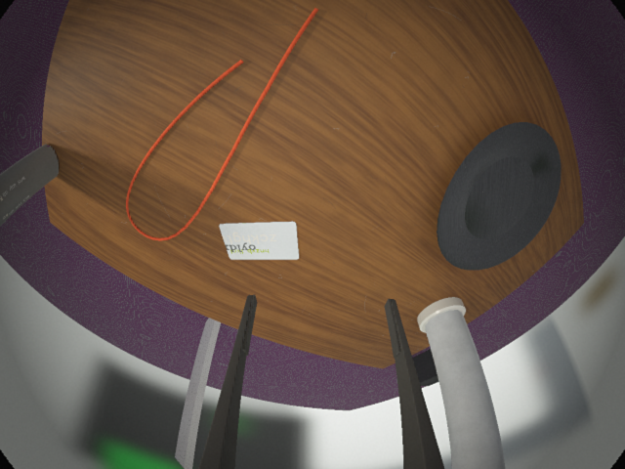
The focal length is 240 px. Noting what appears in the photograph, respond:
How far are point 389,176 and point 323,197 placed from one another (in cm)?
6.7

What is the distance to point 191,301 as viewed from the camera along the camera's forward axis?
342 millimetres

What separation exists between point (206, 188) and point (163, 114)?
0.087m

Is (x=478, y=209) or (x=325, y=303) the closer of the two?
(x=478, y=209)

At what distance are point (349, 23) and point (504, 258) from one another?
13.51 inches

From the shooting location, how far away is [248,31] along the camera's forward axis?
0.131 meters

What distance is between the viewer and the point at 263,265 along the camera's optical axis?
0.937ft

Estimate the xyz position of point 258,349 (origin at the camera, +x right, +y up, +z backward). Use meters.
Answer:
(-0.539, -1.141, -2.114)

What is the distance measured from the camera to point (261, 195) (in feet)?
0.740

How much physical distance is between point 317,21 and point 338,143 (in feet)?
0.352

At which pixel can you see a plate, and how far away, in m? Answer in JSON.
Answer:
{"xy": [499, 196], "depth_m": 0.215}

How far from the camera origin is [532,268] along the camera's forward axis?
306 mm

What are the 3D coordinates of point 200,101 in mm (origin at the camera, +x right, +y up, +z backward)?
(-96, 115, -165)

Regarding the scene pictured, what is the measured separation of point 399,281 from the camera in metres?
0.307

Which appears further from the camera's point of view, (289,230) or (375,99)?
(289,230)

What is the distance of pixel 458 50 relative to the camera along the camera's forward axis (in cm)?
13.1

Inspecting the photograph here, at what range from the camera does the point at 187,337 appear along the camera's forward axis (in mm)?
2062

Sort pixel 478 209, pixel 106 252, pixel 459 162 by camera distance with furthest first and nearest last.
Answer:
pixel 106 252 → pixel 478 209 → pixel 459 162

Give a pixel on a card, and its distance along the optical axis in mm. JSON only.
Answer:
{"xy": [261, 240], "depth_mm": 260}
